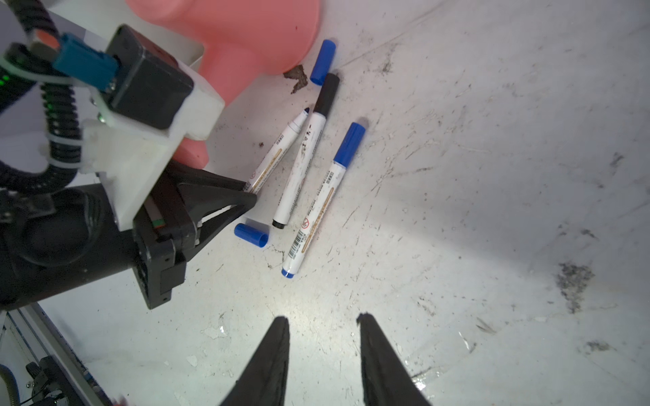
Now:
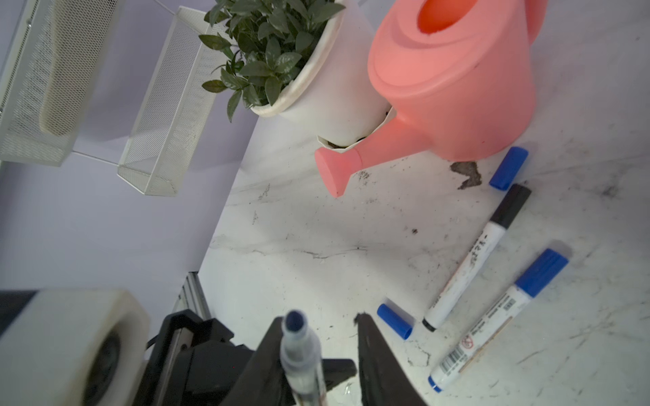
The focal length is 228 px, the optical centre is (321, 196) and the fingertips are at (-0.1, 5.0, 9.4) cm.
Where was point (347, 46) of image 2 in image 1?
out of view
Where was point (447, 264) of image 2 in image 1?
[289, 165]
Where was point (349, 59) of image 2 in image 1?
out of view
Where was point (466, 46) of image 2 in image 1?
out of view
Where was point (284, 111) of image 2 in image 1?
out of view
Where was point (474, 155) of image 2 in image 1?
[297, 58]
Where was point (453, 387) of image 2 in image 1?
[302, 269]
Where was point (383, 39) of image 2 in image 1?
out of view
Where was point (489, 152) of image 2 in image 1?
[305, 50]
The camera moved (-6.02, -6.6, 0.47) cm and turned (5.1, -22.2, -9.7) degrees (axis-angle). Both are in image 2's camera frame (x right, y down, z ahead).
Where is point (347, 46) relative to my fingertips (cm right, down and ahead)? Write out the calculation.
Same point in image 1: out of view, so can't triangulate
Depth: about 20.9 cm
Right of the camera: about 2.4 cm
Down from the camera: about -12.9 cm
From the fingertips = (right, down, depth) - fingertips = (2.4, -12.9, 20.9) - (-0.1, 5.0, 9.4) = (2.5, -17.9, 11.5) cm
Between the fingers? no
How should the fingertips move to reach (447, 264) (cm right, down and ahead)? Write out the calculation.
Same point in image 1: (289, 165)
Lens distortion: small, but non-square pixels can throw off triangulation
Depth: about 21.5 cm
Right of the camera: about 11.9 cm
Down from the camera: about 6.0 cm
From the fingertips = (right, down, depth) - fingertips = (11.9, 6.0, 21.5) - (-0.1, 5.0, 9.4) = (12.0, 1.0, 12.1) cm
Between the fingers? no
